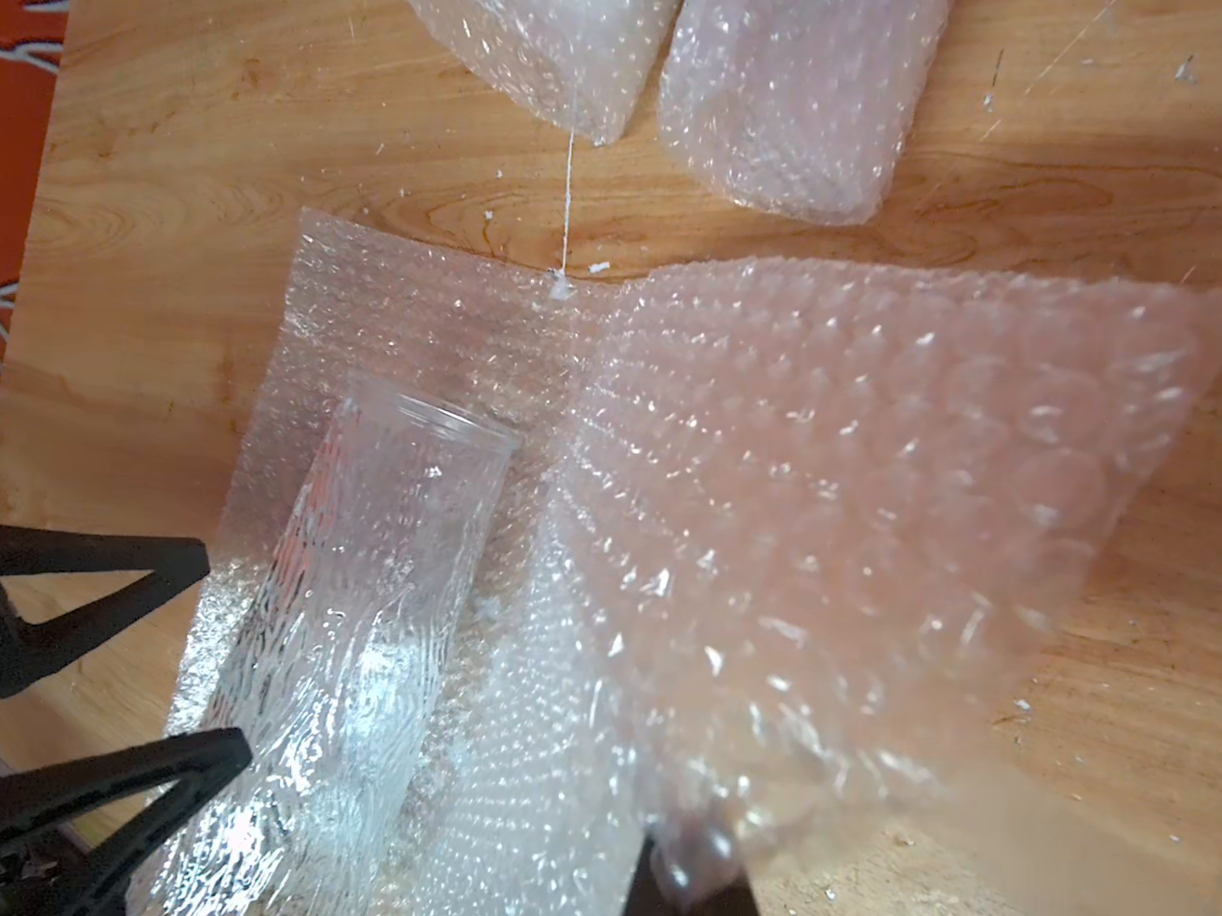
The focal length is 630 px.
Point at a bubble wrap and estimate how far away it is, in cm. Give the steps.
Pixel: (812, 19)
Endpoints: (678, 16), (921, 90)
Apparent span = √((921 - 678)² + (90 - 16)²) = 254 px
Actual span ≈ 7.6 cm
Depth = focal length × actual span / apparent span = 630 × 7.6 / 254 = 18.9 cm
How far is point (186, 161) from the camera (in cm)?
42.2
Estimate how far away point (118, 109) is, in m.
0.472
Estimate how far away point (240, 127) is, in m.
0.396
